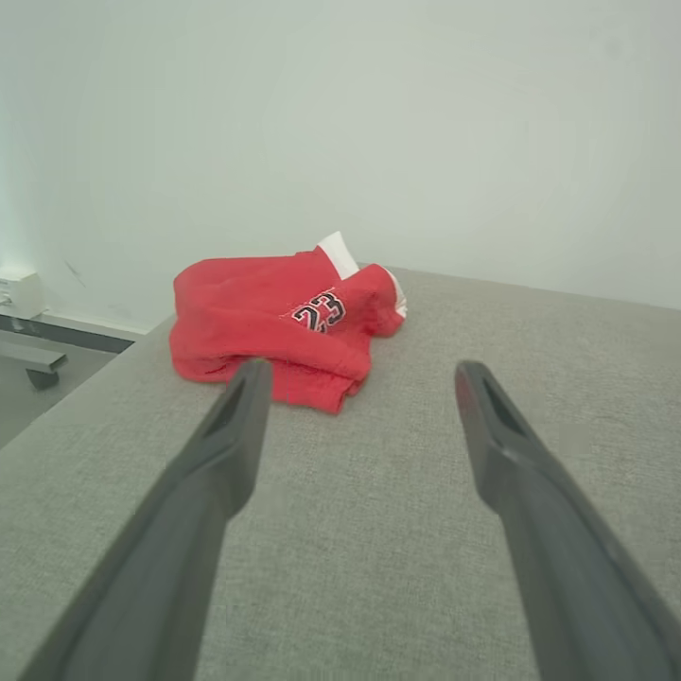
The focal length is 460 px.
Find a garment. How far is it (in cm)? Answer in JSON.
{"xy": [294, 310], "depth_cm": 32.5}
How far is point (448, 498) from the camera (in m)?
0.247
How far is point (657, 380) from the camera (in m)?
0.330
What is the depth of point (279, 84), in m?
0.639
